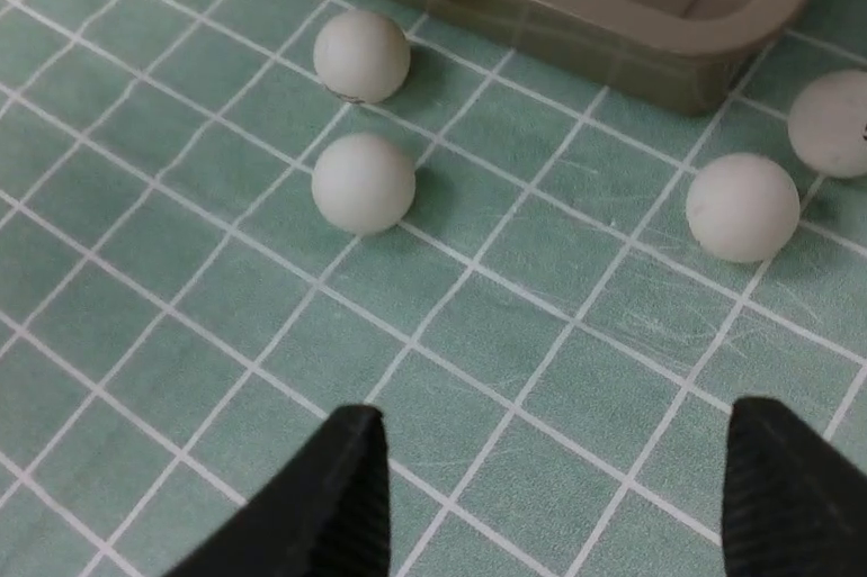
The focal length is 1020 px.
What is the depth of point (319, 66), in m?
0.368
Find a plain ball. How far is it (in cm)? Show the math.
Position in the image: (365, 177)
Endpoints: (321, 153), (403, 214)
Apparent span = sqrt((403 - 321)^2 + (214 - 153)^2) = 102 px
Real span: about 3.5 cm
Distance = focal length * real span / apparent span = 1020 * 3.5 / 102 = 35.0 cm
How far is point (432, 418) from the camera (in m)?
0.322
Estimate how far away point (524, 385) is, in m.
0.320
